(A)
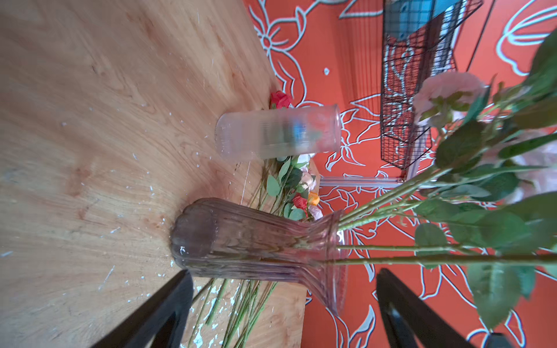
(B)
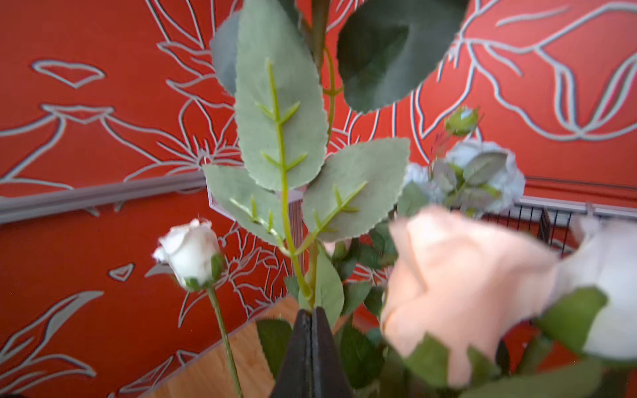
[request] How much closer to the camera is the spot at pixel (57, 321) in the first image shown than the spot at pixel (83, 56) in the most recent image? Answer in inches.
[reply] 9.2 inches.
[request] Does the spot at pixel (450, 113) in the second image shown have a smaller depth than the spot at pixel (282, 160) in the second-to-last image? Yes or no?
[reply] Yes.
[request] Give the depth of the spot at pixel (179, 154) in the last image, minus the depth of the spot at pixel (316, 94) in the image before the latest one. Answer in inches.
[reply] -3.2 inches.
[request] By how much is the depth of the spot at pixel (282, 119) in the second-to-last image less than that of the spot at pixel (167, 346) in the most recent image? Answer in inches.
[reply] 10.3 inches.
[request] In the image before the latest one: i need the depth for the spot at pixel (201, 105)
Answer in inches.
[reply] About 12.2 inches.
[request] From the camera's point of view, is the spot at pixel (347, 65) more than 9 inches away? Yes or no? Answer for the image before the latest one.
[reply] Yes.
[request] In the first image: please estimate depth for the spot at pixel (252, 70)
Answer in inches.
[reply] About 17.4 inches.
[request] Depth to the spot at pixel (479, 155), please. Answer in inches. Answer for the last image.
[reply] About 8.1 inches.
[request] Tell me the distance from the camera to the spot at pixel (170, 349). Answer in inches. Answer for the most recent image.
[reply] About 22.5 inches.
